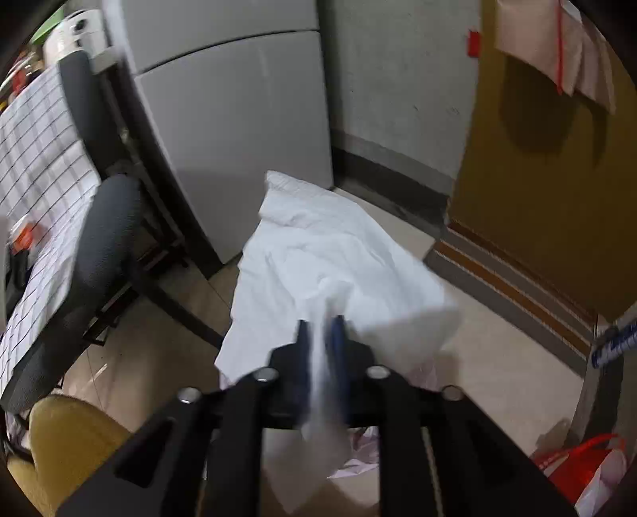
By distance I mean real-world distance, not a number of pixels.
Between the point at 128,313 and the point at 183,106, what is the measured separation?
717 mm

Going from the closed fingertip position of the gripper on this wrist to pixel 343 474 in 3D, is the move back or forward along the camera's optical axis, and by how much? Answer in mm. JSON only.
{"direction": "forward", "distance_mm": 57}

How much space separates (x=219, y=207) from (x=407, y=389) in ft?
2.081

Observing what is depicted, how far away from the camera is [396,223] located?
30.95 inches

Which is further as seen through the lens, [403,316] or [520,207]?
[520,207]

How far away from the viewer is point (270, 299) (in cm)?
15.0

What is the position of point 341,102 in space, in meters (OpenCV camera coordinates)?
(0.081, -0.568, 0.695)

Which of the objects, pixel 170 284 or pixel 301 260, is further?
pixel 170 284

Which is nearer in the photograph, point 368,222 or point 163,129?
point 368,222

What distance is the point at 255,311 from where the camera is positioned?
15.5 centimetres

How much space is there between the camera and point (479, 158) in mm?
464

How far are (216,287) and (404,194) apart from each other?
69.6 centimetres

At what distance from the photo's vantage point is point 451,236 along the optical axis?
0.712 metres

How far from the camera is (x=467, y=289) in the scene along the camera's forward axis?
1.990 ft

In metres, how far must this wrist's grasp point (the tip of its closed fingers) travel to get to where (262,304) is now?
0.045

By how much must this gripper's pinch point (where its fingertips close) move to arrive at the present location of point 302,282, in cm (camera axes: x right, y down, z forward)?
(-1.0, -2.8, 0.7)

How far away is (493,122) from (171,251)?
0.984 meters

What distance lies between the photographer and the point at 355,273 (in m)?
0.127

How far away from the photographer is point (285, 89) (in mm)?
513

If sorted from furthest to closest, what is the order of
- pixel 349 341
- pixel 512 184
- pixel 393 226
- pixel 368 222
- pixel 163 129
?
pixel 393 226 → pixel 512 184 → pixel 163 129 → pixel 368 222 → pixel 349 341

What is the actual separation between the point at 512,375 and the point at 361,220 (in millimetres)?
642

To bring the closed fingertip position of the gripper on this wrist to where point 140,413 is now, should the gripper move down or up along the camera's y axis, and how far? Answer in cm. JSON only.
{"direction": "down", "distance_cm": 38.1}

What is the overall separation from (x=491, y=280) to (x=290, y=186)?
2.327 feet

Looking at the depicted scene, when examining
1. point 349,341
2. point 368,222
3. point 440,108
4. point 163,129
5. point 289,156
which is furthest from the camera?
point 289,156

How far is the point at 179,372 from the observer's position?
0.550m

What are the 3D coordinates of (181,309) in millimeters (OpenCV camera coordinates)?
(-152, 46, 241)

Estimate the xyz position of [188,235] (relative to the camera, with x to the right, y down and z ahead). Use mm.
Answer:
(-402, -103, 683)
